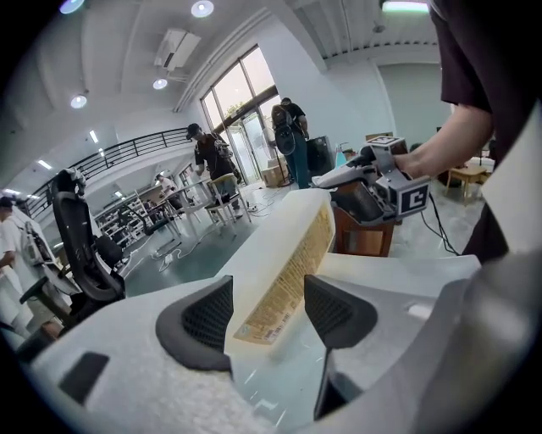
further back: pixel (196,260) or pixel (310,142) ... pixel (310,142)
point-to-point distance pixel (169,182)–pixel (196,260) (m) ... 3.51
deeper object, pixel (290,120) vs pixel (169,182) ... pixel (169,182)
closer: pixel (208,271) or pixel (207,225) ... pixel (208,271)
range to pixel (370,112) (m) ... 1.88
